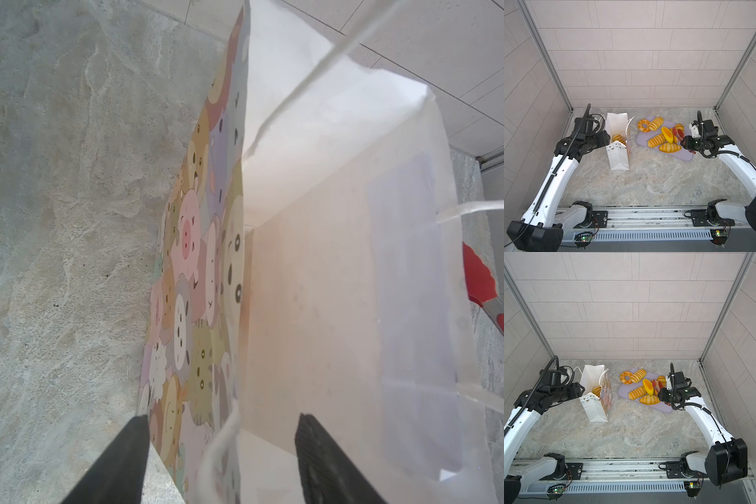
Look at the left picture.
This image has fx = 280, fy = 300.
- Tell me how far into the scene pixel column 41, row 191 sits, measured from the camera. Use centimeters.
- 29.0 cm.
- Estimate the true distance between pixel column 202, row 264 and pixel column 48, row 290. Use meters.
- 0.233 m.
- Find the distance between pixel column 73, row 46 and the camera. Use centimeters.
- 34.4 cm.
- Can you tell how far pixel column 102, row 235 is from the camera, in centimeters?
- 31.1 cm.
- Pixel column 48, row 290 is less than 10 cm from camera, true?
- Nope.
